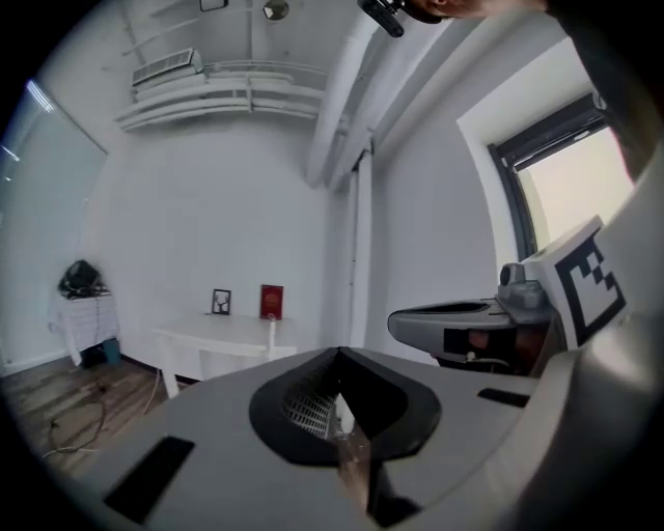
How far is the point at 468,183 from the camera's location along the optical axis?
442mm

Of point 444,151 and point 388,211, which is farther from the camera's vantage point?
point 388,211

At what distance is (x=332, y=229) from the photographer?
140.4cm

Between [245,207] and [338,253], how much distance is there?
0.927m

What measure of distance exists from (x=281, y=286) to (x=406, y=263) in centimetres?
92.2

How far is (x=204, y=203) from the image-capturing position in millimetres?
1118

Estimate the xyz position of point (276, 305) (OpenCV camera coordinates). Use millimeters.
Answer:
(-461, 304, 1181)

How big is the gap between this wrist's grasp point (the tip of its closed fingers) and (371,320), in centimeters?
107.7

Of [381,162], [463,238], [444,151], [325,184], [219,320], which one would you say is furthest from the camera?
[325,184]

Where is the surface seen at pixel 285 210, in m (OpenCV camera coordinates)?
(-0.433, -0.508, 1.310)

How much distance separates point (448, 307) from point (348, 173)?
4.074ft

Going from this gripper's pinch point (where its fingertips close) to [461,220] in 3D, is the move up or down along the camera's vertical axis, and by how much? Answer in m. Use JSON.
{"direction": "up", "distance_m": 0.233}

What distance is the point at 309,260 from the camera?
1.325 m

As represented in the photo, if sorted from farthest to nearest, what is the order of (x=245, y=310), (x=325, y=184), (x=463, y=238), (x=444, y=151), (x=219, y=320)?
(x=325, y=184) → (x=245, y=310) → (x=219, y=320) → (x=444, y=151) → (x=463, y=238)

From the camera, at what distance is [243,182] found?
1.224m

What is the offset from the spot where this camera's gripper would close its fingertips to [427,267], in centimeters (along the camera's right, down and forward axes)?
(43.1, -5.4, 56.5)

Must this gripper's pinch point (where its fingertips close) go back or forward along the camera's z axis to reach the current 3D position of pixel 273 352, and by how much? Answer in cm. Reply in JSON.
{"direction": "forward", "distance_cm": 55.8}

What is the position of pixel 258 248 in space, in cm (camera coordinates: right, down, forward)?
(-63.0, -15.7, 122.3)

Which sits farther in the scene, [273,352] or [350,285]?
[350,285]

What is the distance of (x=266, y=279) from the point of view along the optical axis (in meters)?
1.218

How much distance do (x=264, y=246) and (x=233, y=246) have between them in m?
0.258

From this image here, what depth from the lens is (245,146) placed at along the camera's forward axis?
1247 mm

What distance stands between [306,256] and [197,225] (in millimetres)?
1025

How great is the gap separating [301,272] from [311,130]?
163.0 centimetres

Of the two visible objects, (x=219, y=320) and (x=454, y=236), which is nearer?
(x=454, y=236)

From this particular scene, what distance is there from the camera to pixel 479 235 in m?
0.414

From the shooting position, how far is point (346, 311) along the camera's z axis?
101.9 centimetres
